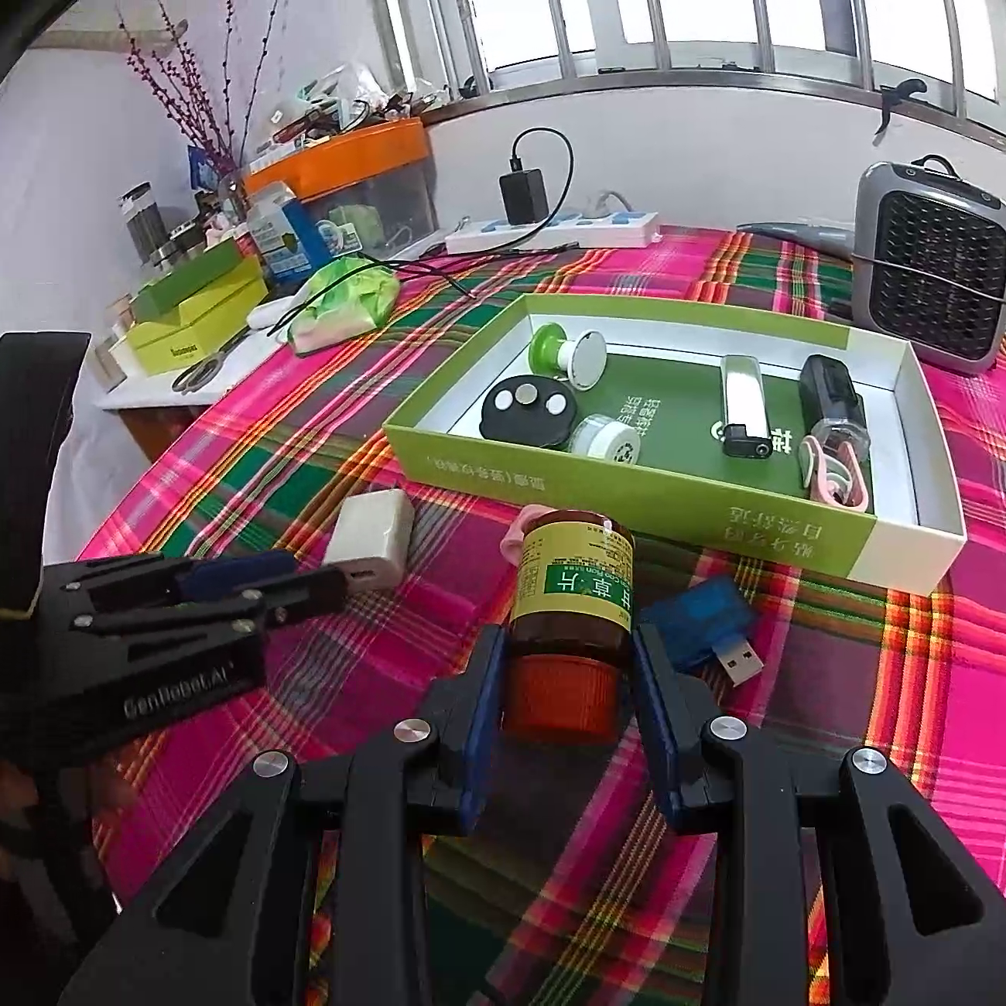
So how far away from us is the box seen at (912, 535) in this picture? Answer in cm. 12.5 centimeters
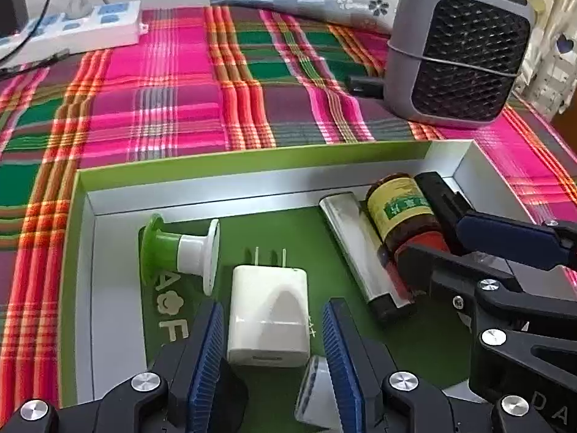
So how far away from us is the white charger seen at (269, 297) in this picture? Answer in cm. 15.1 centimeters
